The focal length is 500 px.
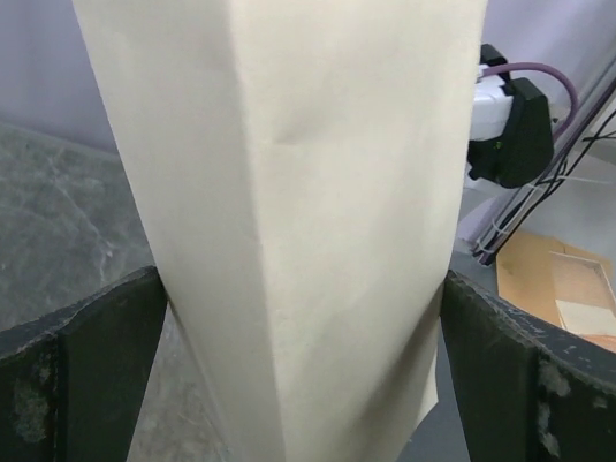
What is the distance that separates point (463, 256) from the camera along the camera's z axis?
942 mm

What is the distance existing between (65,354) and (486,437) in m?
0.087

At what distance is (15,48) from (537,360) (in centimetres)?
95.7

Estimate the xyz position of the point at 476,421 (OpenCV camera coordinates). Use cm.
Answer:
(3.9, 4.4, 11.4)

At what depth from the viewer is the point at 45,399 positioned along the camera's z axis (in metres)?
0.087

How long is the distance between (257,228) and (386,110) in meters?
0.031

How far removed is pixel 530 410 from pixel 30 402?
0.083m

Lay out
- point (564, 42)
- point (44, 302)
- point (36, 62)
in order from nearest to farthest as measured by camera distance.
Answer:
point (44, 302)
point (564, 42)
point (36, 62)

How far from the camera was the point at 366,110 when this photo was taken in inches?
3.38

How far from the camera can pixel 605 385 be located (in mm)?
67

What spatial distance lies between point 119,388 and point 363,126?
83 millimetres

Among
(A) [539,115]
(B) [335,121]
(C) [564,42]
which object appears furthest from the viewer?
(C) [564,42]

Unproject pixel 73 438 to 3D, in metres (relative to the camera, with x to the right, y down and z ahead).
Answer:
(-0.045, 0.040, 0.097)

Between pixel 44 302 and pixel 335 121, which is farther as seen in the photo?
pixel 44 302

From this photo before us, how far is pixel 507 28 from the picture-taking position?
721mm

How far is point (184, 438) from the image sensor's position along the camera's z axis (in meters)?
0.587

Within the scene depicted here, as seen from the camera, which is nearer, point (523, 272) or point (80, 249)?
point (80, 249)

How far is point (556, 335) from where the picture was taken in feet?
0.307

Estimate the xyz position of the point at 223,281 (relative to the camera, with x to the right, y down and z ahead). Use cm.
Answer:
(-1.7, 1.0, 10.0)

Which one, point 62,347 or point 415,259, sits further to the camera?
point 415,259

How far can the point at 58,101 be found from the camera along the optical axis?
34.46 inches

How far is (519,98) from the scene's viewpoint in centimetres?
43.1

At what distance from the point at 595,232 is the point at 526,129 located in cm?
81.2
